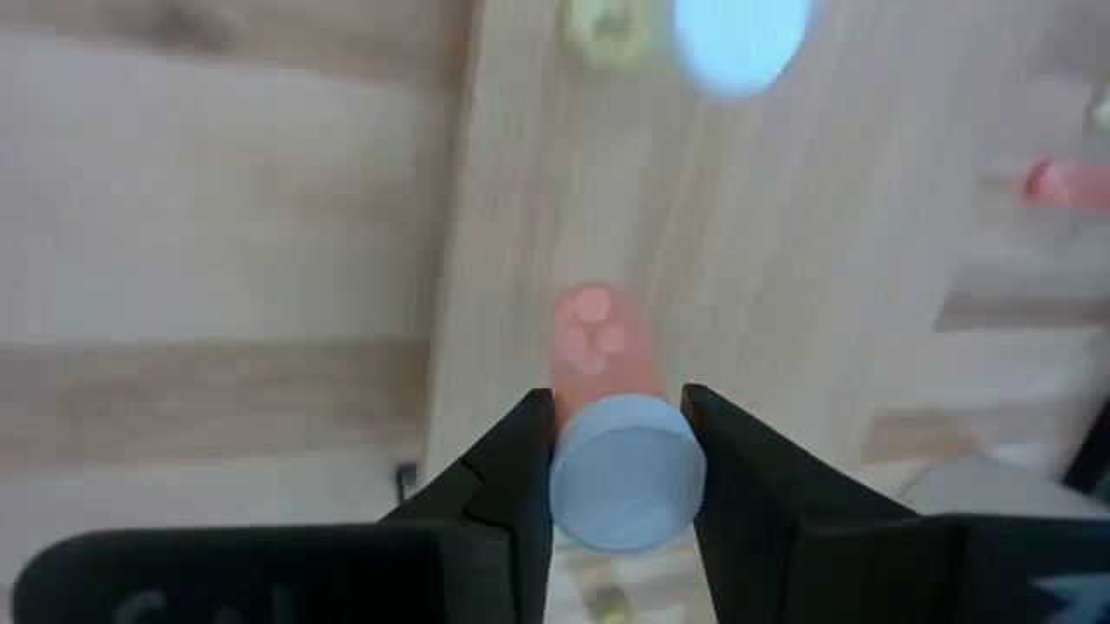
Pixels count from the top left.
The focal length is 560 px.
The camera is 5.8 in above the table.
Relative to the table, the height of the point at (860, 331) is 0.0 in.
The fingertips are 2.5 in off the table.
